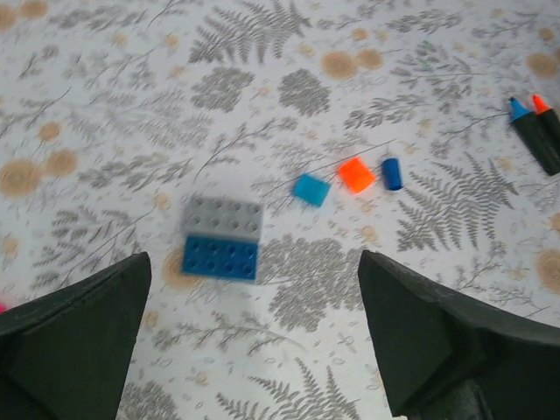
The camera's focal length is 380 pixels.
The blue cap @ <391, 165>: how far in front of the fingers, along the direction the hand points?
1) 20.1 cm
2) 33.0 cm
1) 20.1 cm

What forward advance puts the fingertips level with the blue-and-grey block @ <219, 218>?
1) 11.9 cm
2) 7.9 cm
1) 11.9 cm

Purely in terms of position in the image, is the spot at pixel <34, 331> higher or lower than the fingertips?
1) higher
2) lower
2) lower

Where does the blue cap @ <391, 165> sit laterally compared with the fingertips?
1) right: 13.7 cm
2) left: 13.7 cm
1) right: 13.7 cm

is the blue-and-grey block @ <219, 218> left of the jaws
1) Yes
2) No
1) Yes

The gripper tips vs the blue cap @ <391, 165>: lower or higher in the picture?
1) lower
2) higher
1) lower

